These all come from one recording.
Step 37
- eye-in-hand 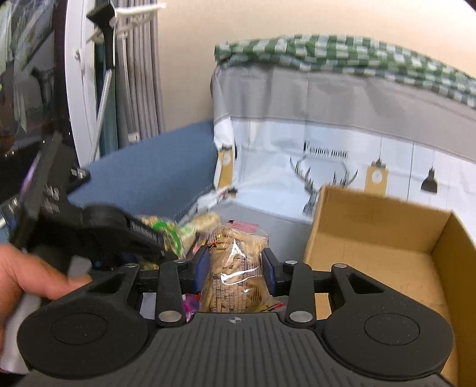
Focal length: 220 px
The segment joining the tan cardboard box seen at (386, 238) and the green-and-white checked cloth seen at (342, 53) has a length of 49.3 centimeters.
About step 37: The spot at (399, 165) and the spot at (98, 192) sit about 67.8 centimeters from each other.
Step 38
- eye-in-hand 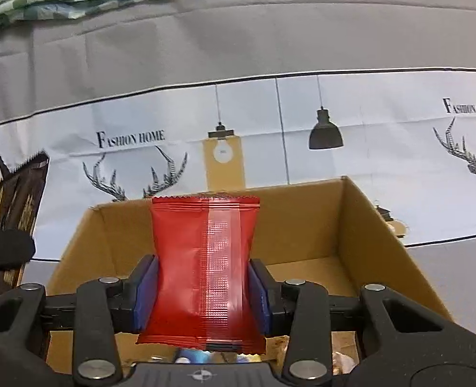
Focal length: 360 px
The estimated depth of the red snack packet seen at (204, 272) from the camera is 14.3 centimeters.
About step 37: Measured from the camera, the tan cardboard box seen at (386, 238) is 35.2 centimeters away.
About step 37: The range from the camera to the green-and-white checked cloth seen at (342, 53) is 46.6 centimeters.
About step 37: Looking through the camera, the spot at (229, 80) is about 59.6 centimeters away.
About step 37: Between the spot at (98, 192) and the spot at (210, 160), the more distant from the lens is the spot at (210, 160).
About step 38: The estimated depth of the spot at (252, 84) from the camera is 56.4 centimeters.
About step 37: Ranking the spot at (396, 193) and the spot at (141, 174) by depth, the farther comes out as the spot at (396, 193).
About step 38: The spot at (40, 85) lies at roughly 55.6 centimeters from the camera.
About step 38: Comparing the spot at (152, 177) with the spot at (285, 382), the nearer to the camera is the spot at (285, 382).
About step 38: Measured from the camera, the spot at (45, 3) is 50.4 centimeters away.
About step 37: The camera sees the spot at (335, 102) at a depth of 52.1 centimeters.
